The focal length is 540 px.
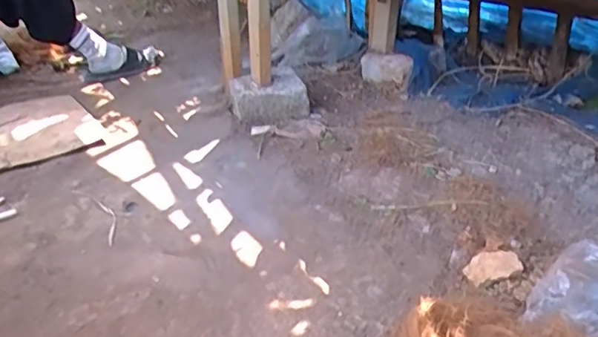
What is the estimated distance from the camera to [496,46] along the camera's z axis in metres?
1.654

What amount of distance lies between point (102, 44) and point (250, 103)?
2.170 feet

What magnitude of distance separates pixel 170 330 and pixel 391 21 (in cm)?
114.4

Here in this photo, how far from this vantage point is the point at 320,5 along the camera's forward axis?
2307 millimetres

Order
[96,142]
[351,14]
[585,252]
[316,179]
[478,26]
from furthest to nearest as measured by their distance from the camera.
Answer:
[351,14] → [478,26] → [96,142] → [316,179] → [585,252]

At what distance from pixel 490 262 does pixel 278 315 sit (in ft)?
1.226

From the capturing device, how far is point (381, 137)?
1.337m

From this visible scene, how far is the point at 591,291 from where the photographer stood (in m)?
0.795

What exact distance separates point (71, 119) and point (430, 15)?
118.7 centimetres

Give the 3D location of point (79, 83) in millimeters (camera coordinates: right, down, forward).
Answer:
(-741, -286, 1824)

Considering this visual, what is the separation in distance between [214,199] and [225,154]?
18.2cm

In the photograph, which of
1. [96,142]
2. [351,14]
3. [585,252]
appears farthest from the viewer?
[351,14]

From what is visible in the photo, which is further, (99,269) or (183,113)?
(183,113)

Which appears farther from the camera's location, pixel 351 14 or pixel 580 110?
pixel 351 14

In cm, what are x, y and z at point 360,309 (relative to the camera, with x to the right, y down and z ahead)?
(10.3, 23.7, 90.8)

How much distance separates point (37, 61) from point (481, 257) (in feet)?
5.743

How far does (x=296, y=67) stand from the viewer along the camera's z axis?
182.7cm

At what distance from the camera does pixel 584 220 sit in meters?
1.032

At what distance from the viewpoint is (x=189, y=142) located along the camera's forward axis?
4.650ft

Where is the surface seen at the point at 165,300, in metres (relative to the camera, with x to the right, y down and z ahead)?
(-0.237, 0.233, 0.958)

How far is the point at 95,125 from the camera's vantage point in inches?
59.69

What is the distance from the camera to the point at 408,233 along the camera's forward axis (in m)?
1.055

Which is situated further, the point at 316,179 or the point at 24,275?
the point at 316,179
